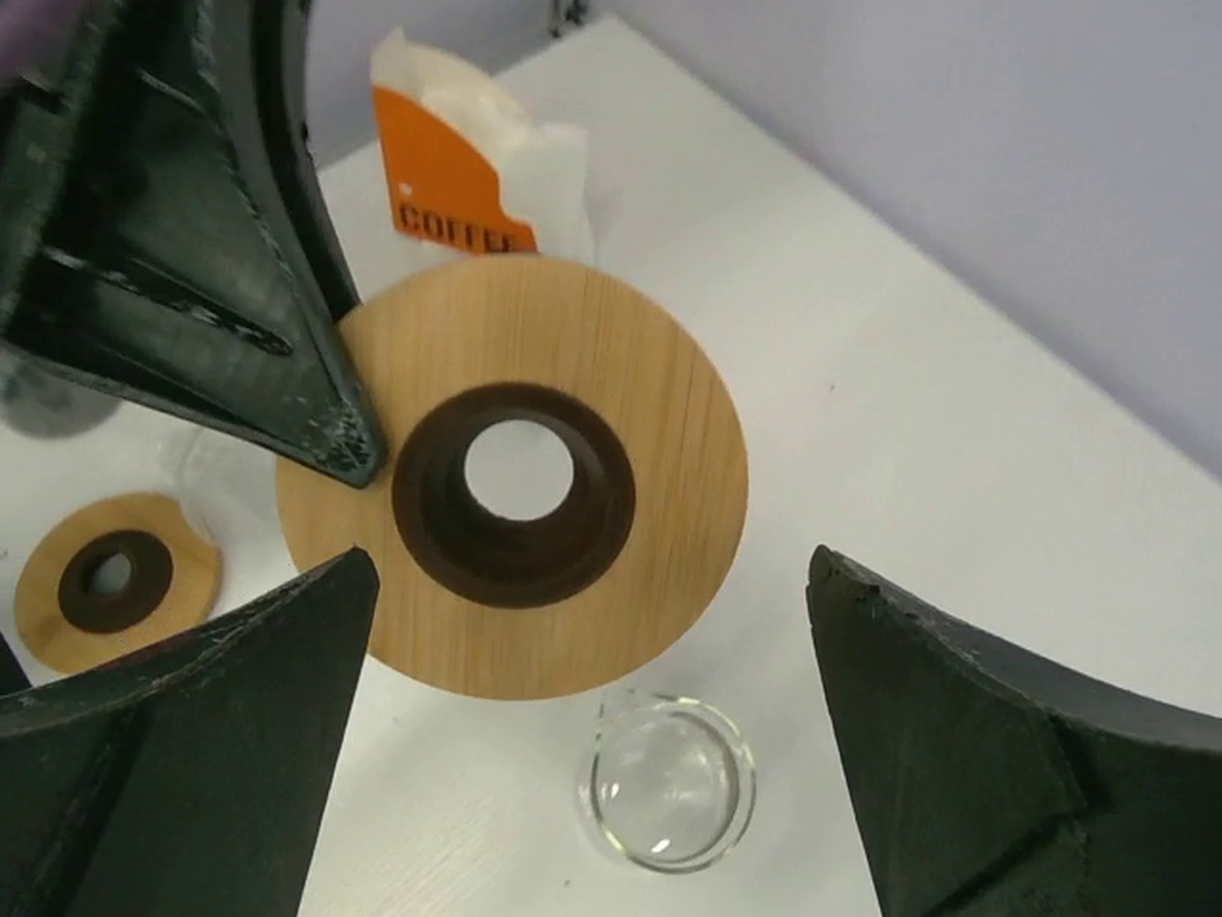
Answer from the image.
I want to know how far the wooden disc at (548, 606) is from the camera. Tell me briefly.
Its depth is about 19.5 centimeters.
Give me the width of the wooden disc at (548, 606), please. Tell me briefly.
It measures about 9.5 centimeters.
